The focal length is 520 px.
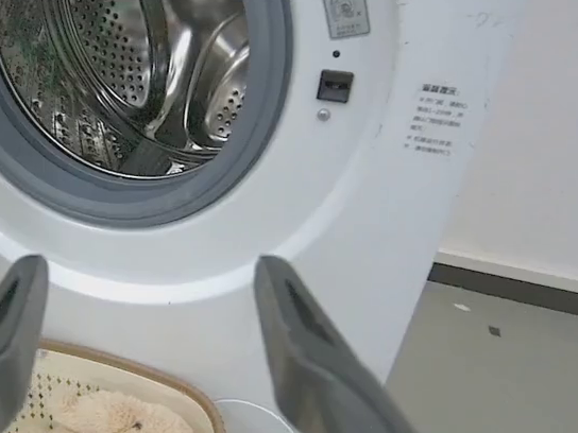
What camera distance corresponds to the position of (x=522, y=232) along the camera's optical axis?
3.247 feet

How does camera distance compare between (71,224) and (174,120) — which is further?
(174,120)

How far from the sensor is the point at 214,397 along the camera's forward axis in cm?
57.0

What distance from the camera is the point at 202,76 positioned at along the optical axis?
31.99 inches

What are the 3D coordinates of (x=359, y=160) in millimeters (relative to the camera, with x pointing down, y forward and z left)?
(-42, 426, -51)

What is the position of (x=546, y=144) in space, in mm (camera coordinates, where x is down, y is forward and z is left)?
(-107, 918, -378)

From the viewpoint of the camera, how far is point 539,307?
1.061 meters

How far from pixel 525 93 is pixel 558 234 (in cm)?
24.8

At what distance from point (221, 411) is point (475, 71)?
1.365 feet

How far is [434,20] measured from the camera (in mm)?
362

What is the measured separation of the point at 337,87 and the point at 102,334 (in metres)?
0.364

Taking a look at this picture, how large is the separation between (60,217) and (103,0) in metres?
0.437

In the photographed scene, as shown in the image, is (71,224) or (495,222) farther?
(495,222)

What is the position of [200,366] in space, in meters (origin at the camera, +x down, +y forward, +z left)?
(0.162, 0.551, 0.092)

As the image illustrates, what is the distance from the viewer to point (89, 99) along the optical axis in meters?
0.829

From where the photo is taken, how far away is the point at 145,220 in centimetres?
49.3

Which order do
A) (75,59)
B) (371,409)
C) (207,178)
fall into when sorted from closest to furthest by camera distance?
1. (371,409)
2. (207,178)
3. (75,59)

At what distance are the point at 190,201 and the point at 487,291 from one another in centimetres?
74.1

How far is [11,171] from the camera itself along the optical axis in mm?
493

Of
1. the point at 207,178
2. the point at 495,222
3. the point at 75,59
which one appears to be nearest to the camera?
the point at 207,178

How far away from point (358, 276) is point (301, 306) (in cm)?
36.7

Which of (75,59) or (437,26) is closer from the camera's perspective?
(437,26)

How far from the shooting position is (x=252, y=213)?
1.547ft
